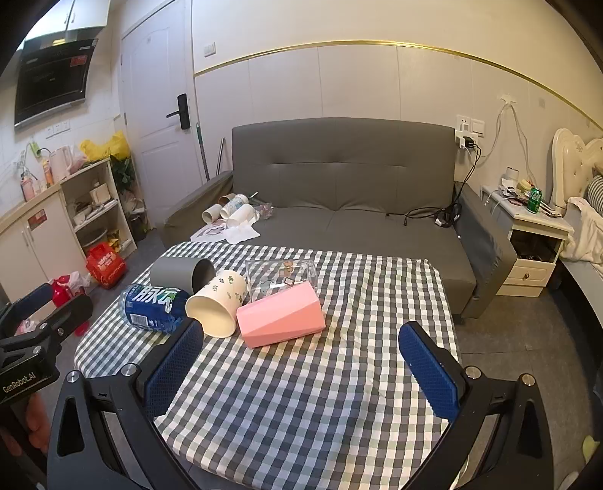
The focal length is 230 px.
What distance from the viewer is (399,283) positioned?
14.08 inches

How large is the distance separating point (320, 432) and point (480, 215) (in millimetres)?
901

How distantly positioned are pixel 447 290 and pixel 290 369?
66.4 centimetres

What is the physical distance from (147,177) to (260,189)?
121.5 centimetres

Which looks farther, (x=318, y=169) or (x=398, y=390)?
(x=318, y=169)

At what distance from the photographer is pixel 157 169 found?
62.46 inches

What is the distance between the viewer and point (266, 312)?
0.262 m

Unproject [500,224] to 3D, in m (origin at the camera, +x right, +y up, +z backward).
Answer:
(0.928, 0.107, -0.801)

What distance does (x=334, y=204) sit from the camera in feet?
3.726

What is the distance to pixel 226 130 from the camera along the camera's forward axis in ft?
4.165

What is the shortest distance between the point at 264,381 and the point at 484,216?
912 millimetres

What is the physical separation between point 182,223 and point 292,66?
979 mm

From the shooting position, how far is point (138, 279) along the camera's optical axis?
414mm

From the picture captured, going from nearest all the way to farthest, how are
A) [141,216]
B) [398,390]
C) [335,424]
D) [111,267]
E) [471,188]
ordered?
[335,424] < [398,390] < [471,188] < [111,267] < [141,216]

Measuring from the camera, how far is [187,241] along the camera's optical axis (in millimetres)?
1015

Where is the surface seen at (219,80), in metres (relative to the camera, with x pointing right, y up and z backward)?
(-0.496, 1.005, -1.102)

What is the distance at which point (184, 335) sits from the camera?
0.280 feet

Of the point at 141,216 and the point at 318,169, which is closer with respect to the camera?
the point at 318,169

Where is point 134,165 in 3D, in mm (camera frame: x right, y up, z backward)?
(-1503, 730, -1638)

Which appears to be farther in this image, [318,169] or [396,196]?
[318,169]

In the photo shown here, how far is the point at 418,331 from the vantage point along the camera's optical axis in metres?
0.089

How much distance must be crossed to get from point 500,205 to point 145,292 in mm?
1293

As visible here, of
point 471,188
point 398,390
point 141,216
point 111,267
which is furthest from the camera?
point 141,216
